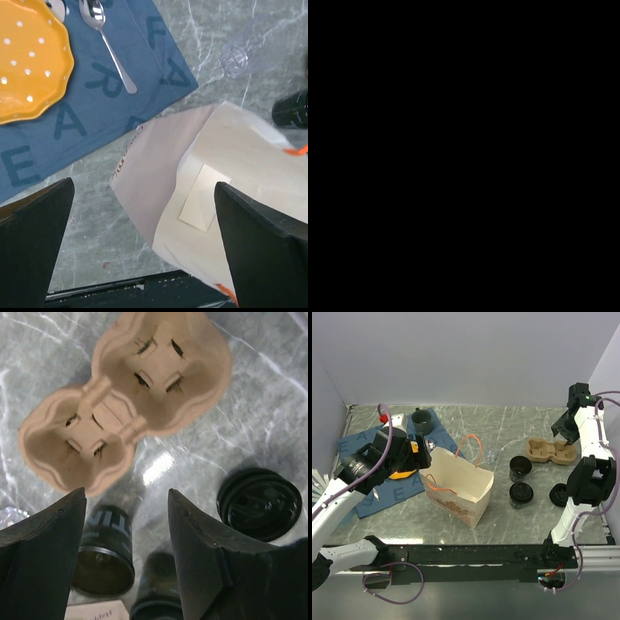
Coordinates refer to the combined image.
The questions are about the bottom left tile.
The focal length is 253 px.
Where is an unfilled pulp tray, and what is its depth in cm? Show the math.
Pixel: (123, 421)
Edges: (29, 467), (212, 324)
Size in pixels = sqrt((212 - 29)**2 + (467 - 324)**2) = 232 px
Actual size ~ 21.1 cm
Depth = focal length * actual size / size in pixels = 253 * 21.1 / 232 = 23.0 cm
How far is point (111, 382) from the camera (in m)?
0.223
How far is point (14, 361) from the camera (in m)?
0.283
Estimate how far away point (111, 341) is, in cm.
20.6
